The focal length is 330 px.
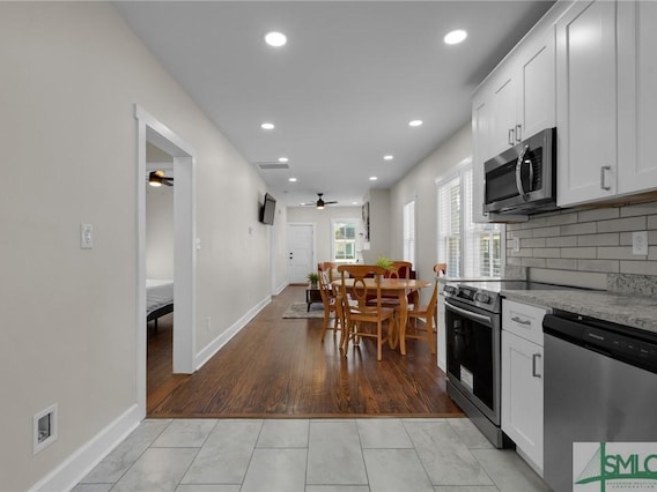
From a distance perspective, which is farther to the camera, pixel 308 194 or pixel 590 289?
pixel 308 194

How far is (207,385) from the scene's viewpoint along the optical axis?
282 centimetres

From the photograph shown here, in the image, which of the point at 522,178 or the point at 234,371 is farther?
the point at 234,371

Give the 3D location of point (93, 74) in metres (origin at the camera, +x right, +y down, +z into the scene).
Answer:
(-1.29, -0.94, 1.79)

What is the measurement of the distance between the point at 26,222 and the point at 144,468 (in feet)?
4.52

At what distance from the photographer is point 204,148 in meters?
3.45

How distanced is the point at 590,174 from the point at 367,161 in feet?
12.9

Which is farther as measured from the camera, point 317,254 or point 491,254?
point 317,254

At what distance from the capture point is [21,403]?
1349 millimetres

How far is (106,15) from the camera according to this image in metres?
1.90

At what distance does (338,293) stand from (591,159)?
275 centimetres

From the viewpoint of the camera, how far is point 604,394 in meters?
1.24

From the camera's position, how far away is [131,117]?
84.7 inches

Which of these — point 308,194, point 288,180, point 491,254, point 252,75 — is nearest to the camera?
point 252,75

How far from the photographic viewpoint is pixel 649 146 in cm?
134

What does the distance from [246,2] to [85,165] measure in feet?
4.21

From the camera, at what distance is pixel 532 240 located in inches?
103

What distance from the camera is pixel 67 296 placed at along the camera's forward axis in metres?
1.61

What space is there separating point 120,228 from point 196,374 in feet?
5.44

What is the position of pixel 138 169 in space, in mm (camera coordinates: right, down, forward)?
(-1279, -516, 2205)

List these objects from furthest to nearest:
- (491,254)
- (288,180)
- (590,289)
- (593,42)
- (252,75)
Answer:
1. (288,180)
2. (491,254)
3. (252,75)
4. (590,289)
5. (593,42)

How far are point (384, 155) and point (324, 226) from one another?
575 cm

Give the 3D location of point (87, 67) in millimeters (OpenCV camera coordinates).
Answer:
(-1289, -954, 1749)
